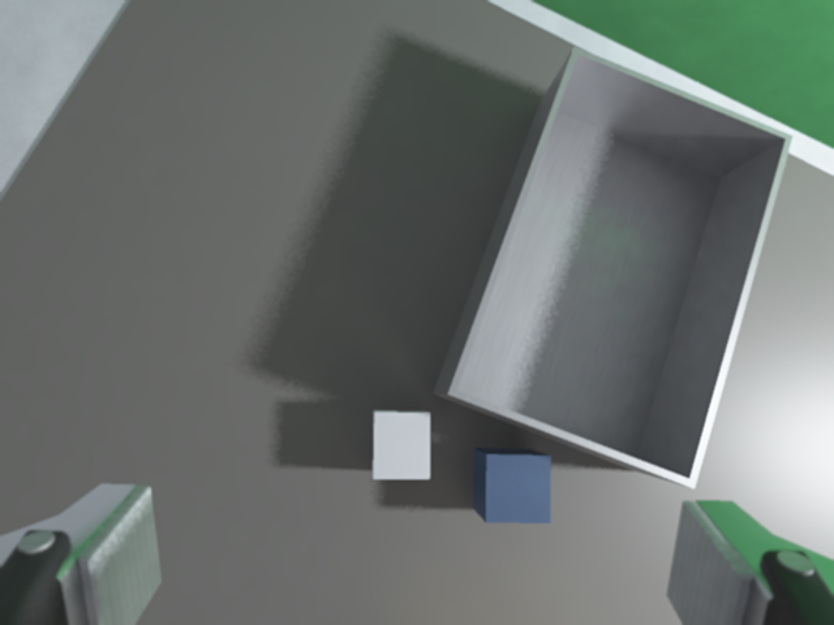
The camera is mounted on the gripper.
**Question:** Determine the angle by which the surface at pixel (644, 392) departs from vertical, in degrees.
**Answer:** 90 deg

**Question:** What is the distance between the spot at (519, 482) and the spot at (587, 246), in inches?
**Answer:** 4.9 in

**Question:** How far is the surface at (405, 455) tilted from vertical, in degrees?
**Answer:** 90 deg

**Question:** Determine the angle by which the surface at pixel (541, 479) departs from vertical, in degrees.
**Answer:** 90 deg

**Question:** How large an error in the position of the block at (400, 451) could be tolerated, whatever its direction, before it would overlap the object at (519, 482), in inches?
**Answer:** 1.0 in

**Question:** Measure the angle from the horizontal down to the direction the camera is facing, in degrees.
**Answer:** 80 deg

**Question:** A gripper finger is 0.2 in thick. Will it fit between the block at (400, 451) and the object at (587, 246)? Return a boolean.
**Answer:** True

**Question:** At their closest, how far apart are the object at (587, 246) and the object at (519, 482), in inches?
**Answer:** 0.3 in

